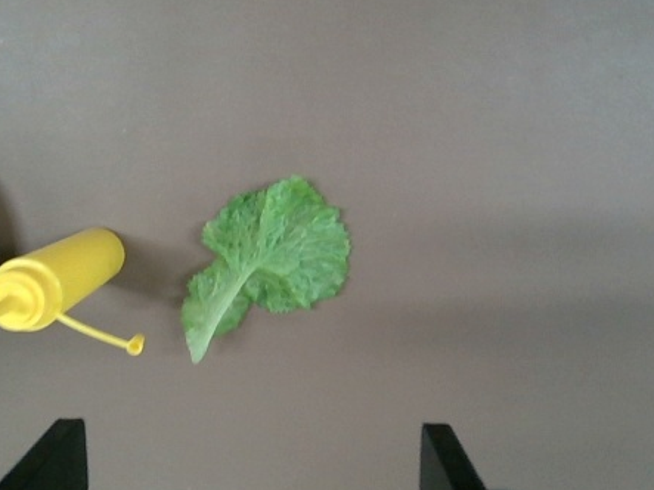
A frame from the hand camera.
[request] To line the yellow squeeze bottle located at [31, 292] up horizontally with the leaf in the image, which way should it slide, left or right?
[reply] Right.
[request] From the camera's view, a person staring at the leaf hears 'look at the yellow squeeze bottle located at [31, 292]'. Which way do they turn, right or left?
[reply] Left.
